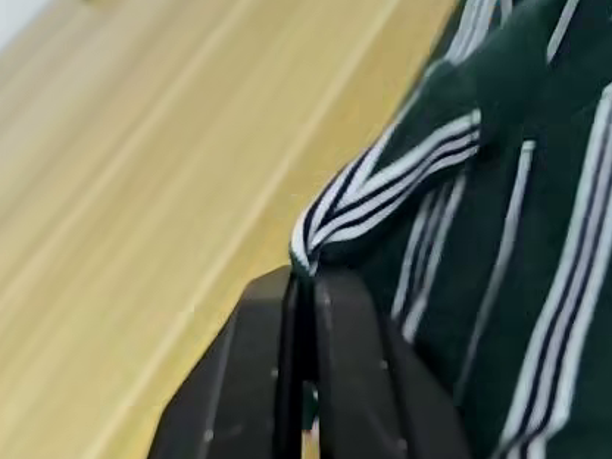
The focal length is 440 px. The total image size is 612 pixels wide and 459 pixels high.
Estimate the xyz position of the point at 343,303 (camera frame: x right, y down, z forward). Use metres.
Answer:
(0.006, 0.013, 0.076)

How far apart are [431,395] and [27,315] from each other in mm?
214

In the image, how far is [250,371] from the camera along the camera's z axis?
0.064 meters

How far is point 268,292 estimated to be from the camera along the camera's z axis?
8.0 cm

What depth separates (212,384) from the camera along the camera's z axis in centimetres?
6.3

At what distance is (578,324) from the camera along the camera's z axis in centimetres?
10.9

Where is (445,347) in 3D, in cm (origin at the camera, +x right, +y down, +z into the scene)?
(3.3, 2.8, 10.6)

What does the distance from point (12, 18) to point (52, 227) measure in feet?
1.447

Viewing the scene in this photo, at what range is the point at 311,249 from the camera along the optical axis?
0.097 meters

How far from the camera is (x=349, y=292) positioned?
79mm

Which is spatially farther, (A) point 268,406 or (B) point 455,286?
(B) point 455,286

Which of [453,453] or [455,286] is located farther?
[455,286]

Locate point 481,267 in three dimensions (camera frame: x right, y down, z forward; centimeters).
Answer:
(4.6, 1.0, 11.8)

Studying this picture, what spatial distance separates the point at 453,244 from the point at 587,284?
33 millimetres

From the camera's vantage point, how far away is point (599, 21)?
145mm

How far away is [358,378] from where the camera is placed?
0.205ft

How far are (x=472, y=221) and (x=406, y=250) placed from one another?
0.022 metres

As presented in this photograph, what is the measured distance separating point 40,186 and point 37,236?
4.8 cm

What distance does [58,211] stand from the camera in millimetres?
252
